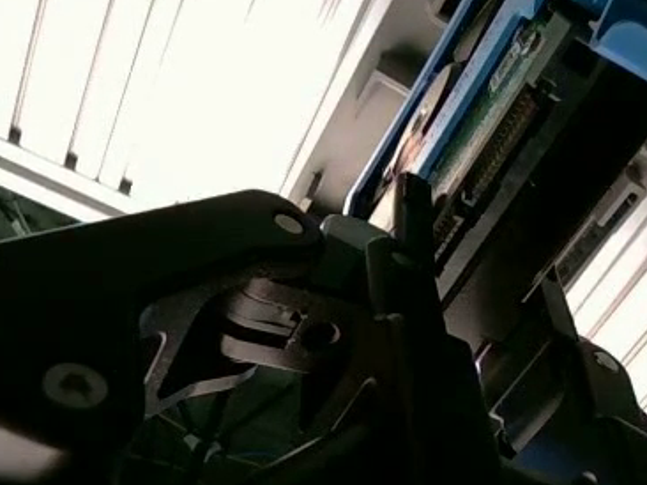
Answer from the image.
Question: Length of the straight line joining the spot at (38,450) and the spot at (7,82)?
A) 201 mm
B) 312 mm
C) 129 mm
D) 485 mm
Answer: D)

Question: I'd like the distance from the camera to the spot at (175,96).
A) 175 mm
B) 811 mm
C) 486 mm
D) 291 mm
Answer: C)

Question: What's the distance from my viewpoint to the spot at (614,230)?
A) 446 mm
B) 202 mm
C) 300 mm
Answer: A)

